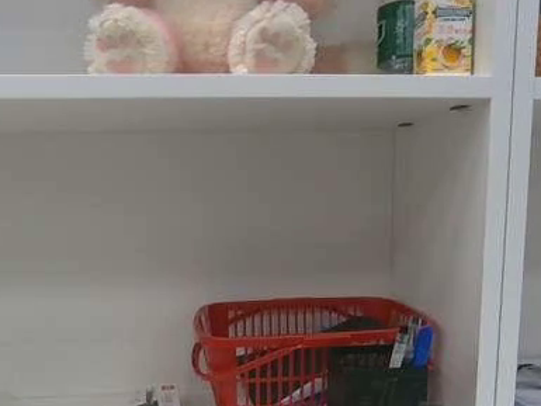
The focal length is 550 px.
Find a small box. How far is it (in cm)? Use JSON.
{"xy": [446, 9], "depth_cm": 47.1}
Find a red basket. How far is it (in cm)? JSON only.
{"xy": [262, 351], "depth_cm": 53.9}
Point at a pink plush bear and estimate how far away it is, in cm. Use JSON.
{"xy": [205, 7], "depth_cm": 50.8}
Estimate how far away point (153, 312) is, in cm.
69.6
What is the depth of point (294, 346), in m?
0.526
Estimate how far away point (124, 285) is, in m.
0.687
